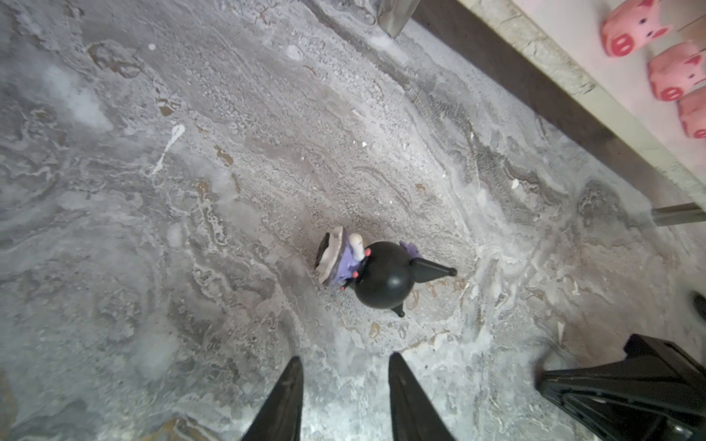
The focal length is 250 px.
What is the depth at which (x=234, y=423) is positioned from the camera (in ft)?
0.377

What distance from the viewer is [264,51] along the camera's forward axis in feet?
0.499

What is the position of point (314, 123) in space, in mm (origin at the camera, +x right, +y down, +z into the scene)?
(-21, -61, 157)

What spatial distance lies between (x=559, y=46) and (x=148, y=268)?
27.3cm

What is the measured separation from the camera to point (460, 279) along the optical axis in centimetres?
18.4

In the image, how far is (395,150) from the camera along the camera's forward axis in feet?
0.591

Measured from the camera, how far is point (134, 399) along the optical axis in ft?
0.337

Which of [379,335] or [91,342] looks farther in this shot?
[379,335]

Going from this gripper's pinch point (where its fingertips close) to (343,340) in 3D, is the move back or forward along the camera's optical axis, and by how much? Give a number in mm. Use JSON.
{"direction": "forward", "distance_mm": 46}

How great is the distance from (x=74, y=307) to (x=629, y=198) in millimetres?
531

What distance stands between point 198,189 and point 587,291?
35.0 centimetres

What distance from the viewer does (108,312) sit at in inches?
4.09

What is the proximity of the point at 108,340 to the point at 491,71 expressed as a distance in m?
0.338

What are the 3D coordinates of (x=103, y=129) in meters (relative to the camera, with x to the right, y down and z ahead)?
(-0.112, -0.042, 0.114)

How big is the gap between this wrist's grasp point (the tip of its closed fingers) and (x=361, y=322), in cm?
5.3

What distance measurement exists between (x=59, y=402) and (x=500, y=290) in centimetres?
25.7

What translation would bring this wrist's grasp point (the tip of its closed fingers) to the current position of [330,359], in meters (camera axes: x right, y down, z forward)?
(-0.009, 0.019, 0.042)

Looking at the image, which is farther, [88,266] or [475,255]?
[475,255]

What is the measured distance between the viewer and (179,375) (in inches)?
4.32

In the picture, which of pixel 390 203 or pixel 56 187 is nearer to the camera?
pixel 56 187

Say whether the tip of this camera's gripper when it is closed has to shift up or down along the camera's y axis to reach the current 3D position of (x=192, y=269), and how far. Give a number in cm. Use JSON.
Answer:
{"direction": "up", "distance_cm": 3.1}

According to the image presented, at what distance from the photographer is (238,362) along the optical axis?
0.120 m

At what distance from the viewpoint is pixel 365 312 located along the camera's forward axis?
0.150 m

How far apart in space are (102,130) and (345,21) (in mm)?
164

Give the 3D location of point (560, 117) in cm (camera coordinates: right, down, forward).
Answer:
(24.5, -11.6, 28.3)

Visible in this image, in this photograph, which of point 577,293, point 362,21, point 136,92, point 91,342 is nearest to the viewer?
point 91,342

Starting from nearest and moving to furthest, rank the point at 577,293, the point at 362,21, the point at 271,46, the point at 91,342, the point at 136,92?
the point at 91,342
the point at 136,92
the point at 271,46
the point at 362,21
the point at 577,293
